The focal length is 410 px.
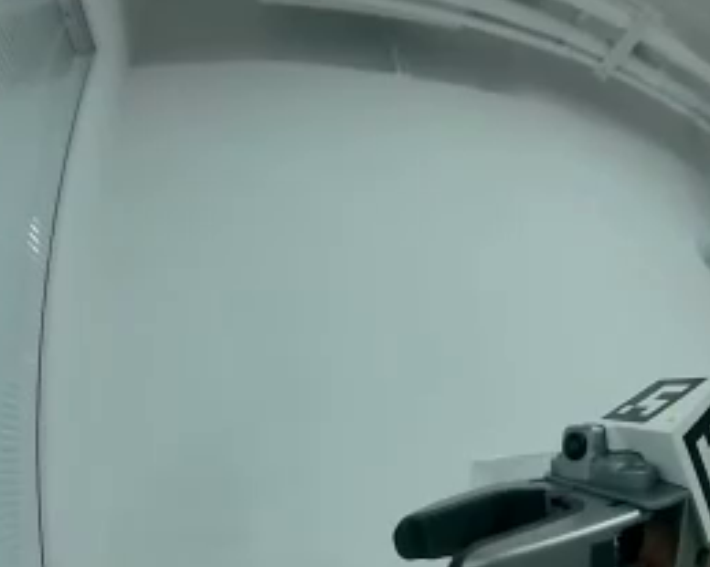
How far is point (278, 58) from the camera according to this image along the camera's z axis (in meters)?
1.688

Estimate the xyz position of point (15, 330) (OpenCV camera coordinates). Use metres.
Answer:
(-0.705, 0.052, 0.709)

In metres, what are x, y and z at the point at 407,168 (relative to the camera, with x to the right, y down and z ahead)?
(0.190, -0.424, 1.579)

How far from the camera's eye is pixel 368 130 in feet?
5.301

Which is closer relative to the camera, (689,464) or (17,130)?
(689,464)

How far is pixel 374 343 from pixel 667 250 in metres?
1.584

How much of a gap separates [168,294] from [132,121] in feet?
2.352

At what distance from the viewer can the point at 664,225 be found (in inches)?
74.48

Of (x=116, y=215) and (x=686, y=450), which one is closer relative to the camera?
(x=686, y=450)

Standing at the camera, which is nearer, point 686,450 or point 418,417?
point 686,450

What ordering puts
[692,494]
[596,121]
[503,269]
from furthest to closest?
[596,121] > [503,269] > [692,494]

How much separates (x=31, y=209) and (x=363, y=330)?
948mm

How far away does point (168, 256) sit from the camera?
1232 millimetres

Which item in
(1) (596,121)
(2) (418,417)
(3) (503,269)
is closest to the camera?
(2) (418,417)

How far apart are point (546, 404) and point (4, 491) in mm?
1555

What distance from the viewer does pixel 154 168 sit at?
135.3 cm

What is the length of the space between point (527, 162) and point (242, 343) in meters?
1.383

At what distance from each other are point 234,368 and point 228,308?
0.186 metres

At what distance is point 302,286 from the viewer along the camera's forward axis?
1290 mm

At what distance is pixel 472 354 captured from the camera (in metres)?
1.335

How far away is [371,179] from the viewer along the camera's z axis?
4.987ft

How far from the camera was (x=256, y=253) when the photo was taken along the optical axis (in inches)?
51.20

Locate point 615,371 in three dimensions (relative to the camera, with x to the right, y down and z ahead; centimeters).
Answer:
(101.1, 28.2, 146.7)
